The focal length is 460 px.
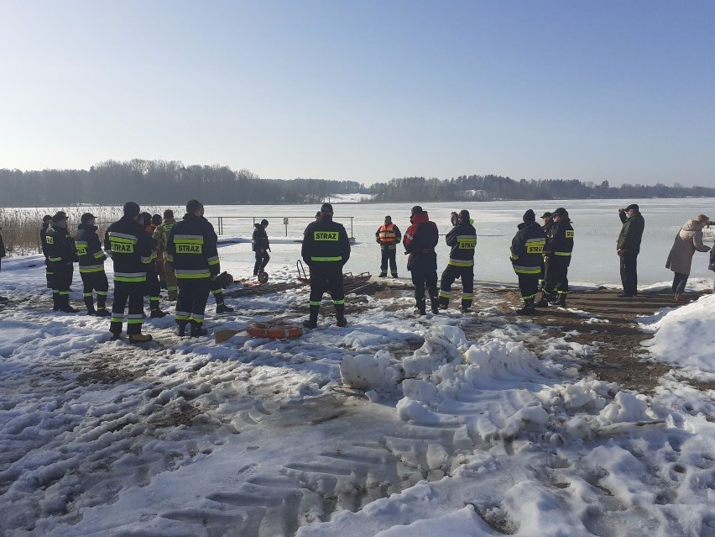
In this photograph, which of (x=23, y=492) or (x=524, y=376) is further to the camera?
(x=524, y=376)

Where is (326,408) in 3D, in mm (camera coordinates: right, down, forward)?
(-281, 1280, 4242)

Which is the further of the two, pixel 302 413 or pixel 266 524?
pixel 302 413

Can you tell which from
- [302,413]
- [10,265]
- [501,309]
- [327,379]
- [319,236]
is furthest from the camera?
[10,265]

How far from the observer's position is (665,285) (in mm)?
9734

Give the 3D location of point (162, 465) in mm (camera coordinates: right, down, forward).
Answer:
(-1395, 1410, 3301)

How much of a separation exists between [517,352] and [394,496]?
8.88 feet

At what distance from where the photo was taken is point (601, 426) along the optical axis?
11.9ft

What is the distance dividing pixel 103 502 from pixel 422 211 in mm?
6512

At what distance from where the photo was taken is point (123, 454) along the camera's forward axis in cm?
347

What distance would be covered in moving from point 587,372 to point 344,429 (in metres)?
2.95

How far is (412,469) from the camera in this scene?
3232 mm

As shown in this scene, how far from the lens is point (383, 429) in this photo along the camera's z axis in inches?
150

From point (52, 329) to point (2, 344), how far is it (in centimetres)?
84

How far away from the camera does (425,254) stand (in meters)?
7.90

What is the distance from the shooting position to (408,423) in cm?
388

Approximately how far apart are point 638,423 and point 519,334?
3190 mm

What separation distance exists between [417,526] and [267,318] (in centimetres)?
575

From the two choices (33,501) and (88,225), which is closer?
(33,501)

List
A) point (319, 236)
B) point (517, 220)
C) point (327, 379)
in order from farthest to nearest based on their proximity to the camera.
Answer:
point (517, 220) → point (319, 236) → point (327, 379)

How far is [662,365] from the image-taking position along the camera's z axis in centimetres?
522

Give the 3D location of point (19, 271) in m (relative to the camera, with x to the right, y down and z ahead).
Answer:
(-10.30, 0.10, 14.09)

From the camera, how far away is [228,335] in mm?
6379
